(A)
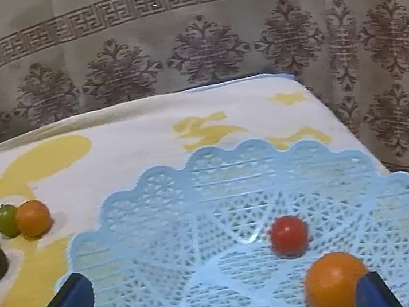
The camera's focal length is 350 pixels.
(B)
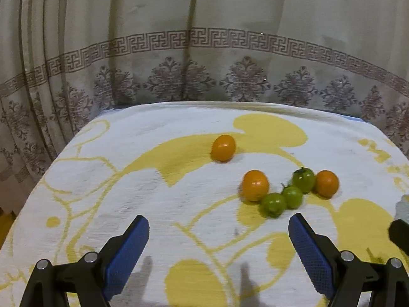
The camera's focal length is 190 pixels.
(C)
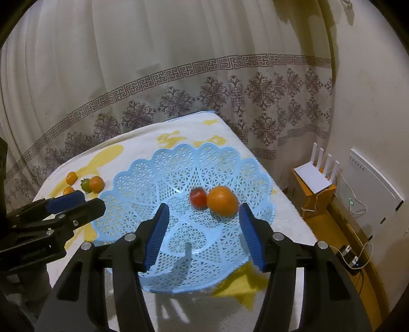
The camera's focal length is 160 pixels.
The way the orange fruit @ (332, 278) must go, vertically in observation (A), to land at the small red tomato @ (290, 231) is up.
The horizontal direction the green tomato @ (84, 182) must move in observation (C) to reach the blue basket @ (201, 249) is right.
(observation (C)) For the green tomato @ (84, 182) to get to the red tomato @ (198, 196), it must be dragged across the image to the right.
